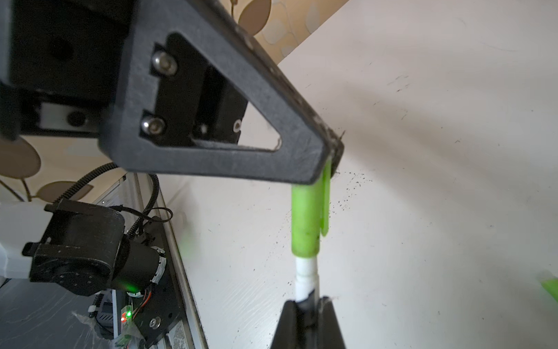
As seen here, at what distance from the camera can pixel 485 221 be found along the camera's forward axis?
8.52 inches

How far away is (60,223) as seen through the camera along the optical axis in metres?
0.282

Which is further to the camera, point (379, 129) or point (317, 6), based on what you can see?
point (317, 6)

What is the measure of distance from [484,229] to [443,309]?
88 millimetres

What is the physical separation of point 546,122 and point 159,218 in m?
0.589

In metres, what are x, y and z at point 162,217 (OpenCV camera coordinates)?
(-0.214, 0.076, 0.462)

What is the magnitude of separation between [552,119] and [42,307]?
0.836m

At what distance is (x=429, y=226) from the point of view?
0.239 metres

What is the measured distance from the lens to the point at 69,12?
81mm

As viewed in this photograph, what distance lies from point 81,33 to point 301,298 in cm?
11.2

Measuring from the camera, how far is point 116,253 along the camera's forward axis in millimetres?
311

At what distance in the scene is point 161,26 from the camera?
0.265 ft

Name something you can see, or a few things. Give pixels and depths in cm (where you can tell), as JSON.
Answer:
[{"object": "lime green pen cap", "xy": [307, 219], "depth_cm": 8.4}, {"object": "thin white pen", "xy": [305, 273]}]

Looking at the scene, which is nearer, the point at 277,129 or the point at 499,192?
the point at 277,129

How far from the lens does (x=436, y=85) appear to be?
1.086ft

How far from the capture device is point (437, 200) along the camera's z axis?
0.817 ft

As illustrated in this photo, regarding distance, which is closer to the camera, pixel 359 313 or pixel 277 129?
pixel 277 129

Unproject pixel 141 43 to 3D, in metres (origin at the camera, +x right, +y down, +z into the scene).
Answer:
(-0.045, -0.041, 0.084)
